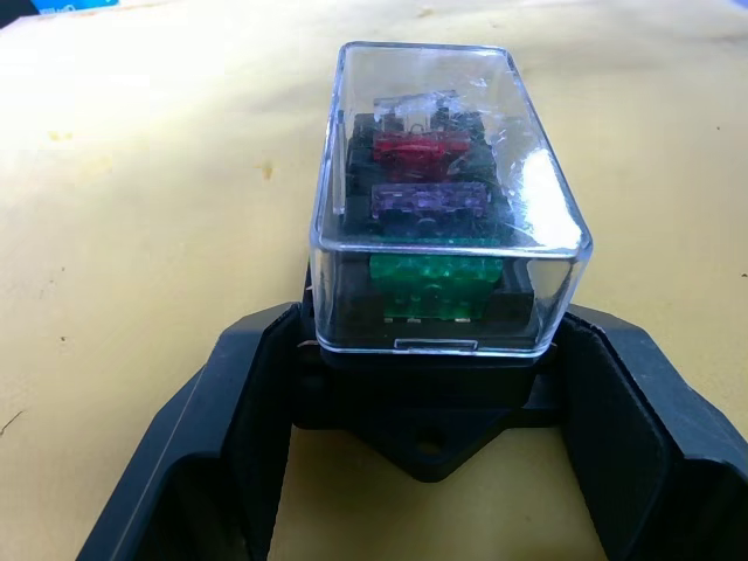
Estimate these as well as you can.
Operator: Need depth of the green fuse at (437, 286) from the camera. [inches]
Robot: 2.8
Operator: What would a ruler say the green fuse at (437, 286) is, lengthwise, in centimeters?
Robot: 1.8
